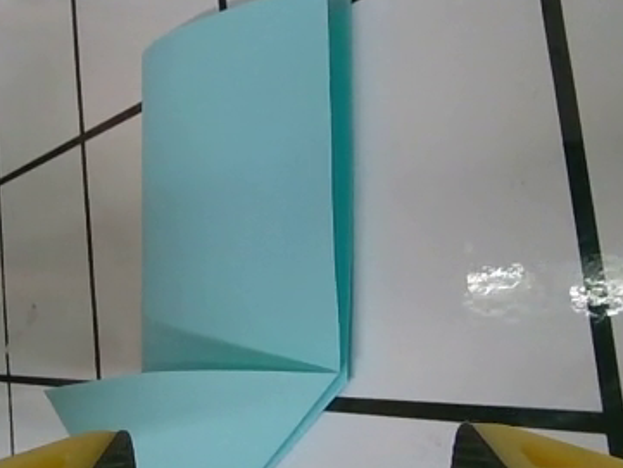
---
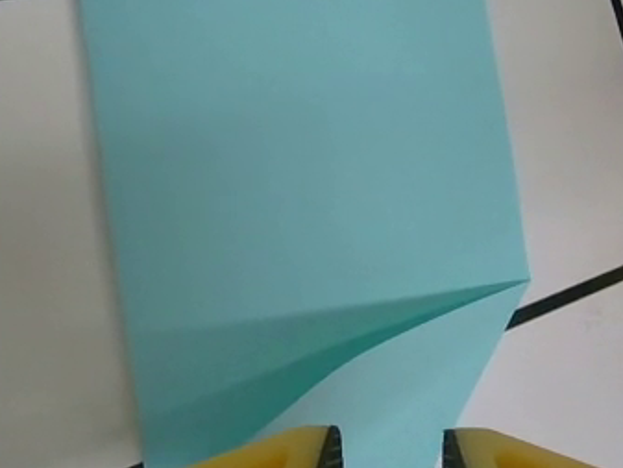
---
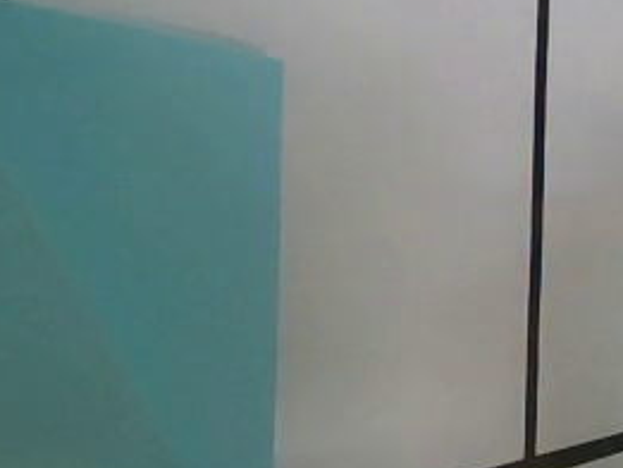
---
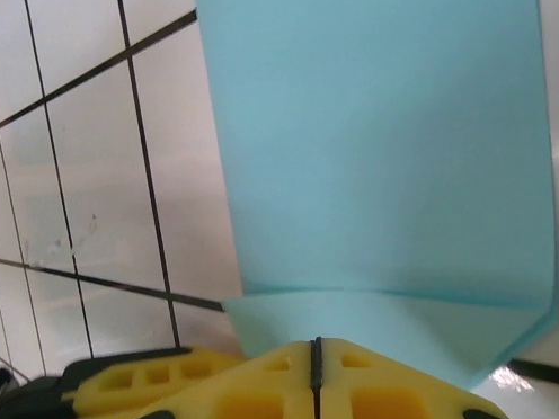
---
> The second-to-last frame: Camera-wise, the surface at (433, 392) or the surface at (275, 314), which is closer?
The surface at (275, 314) is closer to the camera.
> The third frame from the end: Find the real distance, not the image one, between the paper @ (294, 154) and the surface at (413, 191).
Just about 3.1cm.
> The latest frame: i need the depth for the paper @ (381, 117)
10.3cm, roughly.
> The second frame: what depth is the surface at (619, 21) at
The depth is 20.2cm.
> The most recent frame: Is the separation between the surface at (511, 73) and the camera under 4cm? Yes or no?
no
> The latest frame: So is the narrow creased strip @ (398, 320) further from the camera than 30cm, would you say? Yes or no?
no
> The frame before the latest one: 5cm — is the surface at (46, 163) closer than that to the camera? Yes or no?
no
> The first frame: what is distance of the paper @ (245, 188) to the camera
Somewhere near 19.9cm.
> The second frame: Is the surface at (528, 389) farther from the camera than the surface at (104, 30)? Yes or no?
yes
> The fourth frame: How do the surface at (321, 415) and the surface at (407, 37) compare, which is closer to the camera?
the surface at (321, 415)
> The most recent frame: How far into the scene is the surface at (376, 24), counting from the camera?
About 10.0cm from the camera.
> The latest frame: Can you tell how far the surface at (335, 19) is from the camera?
10.7cm or so.
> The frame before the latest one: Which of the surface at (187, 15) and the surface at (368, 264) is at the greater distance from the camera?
That would be the surface at (368, 264).
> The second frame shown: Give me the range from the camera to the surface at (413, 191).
17.5cm from the camera.
